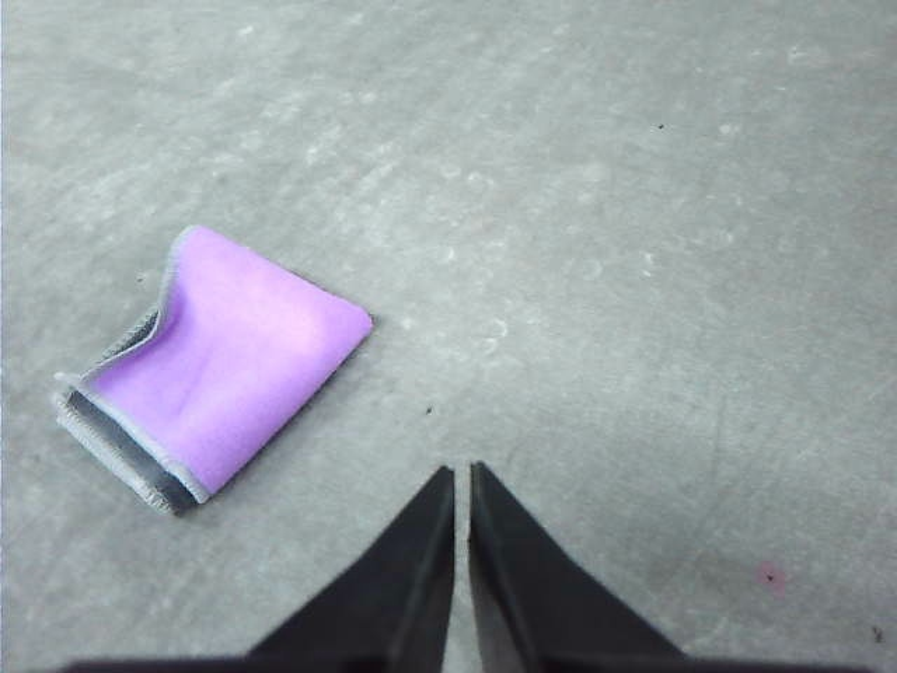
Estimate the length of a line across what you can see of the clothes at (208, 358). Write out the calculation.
Actual size ~ 12.8 cm
Opposite edges: (111, 470), (286, 270)
Size in the image = sqrt((286 - 111)**2 + (470 - 270)**2) = 266 px
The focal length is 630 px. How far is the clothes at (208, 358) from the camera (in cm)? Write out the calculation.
Distance from the camera = focal length * actual size / size in the image = 630 * 12.8 / 266 = 30.3 cm
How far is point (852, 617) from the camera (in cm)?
23.1
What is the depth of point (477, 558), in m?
0.105
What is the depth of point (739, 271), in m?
0.330
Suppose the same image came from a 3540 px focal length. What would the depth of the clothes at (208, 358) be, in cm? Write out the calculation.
Distance from the camera = focal length * actual size / size in the image = 3540 * 12.8 / 266 = 170.3 cm
